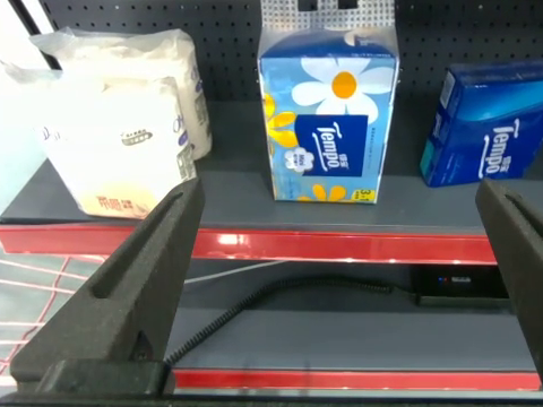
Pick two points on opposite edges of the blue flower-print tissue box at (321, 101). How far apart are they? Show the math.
Physical size: about 12.8 cm
Edges: (264, 101), (391, 101)
Size in the image = 391 - 264 = 127 px
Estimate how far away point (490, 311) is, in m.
0.80
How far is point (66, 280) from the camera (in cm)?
93.1
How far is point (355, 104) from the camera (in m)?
0.38
